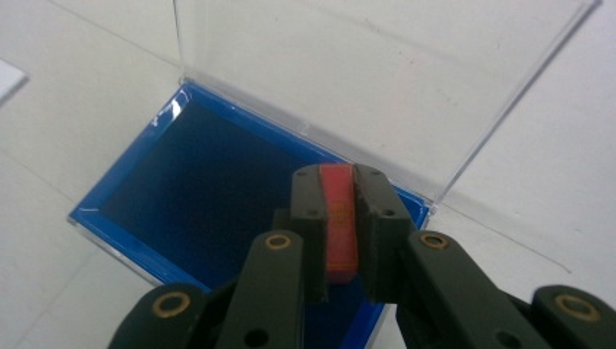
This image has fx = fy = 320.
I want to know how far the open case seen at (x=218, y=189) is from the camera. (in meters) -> 0.139 m
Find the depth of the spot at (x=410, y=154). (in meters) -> 0.158 m
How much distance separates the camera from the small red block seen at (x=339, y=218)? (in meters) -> 0.097 m
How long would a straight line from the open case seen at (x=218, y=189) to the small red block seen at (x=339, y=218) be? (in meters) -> 0.065 m
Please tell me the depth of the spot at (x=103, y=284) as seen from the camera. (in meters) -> 0.140 m
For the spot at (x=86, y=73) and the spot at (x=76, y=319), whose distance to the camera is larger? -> the spot at (x=86, y=73)
